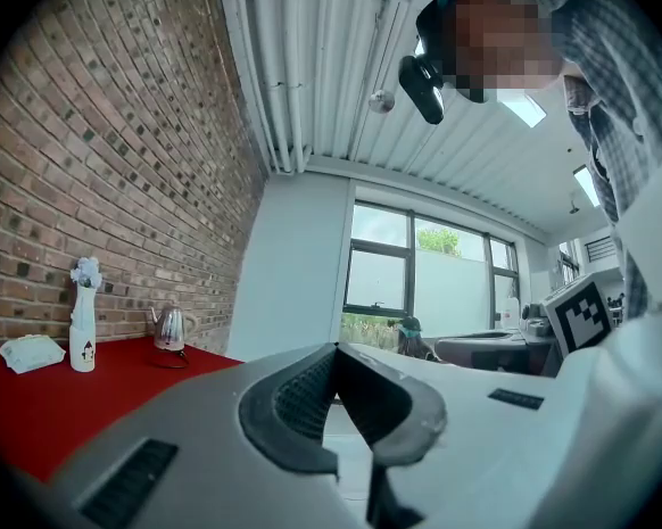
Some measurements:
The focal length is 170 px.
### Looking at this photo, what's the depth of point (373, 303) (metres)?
2.061 metres.

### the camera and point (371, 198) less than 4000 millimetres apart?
Yes.

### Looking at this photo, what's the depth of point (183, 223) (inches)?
32.3 inches.

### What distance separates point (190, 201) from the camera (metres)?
0.834 metres.

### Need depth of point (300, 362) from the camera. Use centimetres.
8.1 centimetres.

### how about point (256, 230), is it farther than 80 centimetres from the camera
Yes.

